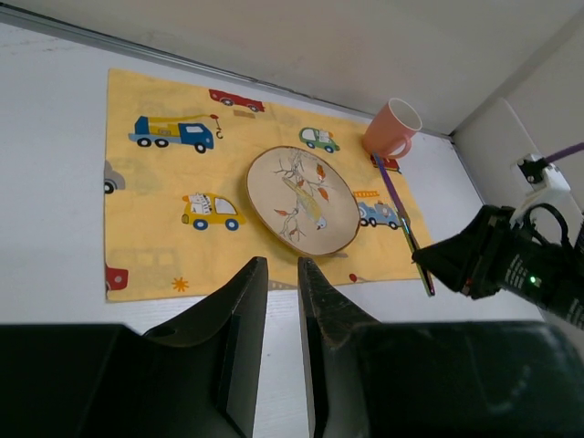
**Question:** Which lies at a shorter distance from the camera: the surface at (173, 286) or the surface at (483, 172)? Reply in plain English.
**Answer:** From the camera's viewpoint, the closer of the surface at (173, 286) and the surface at (483, 172) is the surface at (173, 286).

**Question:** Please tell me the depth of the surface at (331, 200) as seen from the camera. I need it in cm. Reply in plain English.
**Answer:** The surface at (331, 200) has a depth from the camera of 59.8cm.

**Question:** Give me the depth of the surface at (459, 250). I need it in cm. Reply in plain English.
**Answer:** In camera coordinates, the surface at (459, 250) has a depth of 39.9cm.

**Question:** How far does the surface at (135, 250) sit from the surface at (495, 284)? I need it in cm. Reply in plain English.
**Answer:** The distance from the surface at (495, 284) to the surface at (135, 250) is 39.8cm.

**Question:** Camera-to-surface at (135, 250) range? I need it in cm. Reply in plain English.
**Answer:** Looking through the camera, the surface at (135, 250) is about 41.0cm away.

